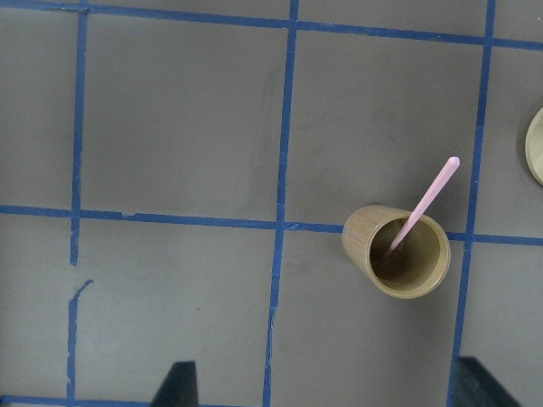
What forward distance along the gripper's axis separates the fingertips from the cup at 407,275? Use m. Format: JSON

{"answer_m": 0.289}

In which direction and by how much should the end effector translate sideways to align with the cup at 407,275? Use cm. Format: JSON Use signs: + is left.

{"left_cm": -11.2}

